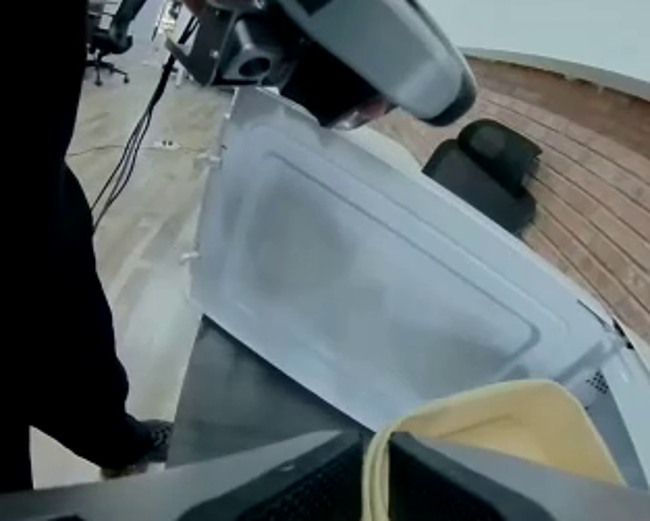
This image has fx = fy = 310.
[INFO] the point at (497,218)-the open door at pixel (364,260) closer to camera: The open door at pixel (364,260).
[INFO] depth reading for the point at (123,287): 112.7 cm.
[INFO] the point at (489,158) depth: 93.5 cm.
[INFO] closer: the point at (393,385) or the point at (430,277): The point at (430,277).
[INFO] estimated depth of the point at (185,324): 113.6 cm.
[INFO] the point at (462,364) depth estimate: 23.8 cm.
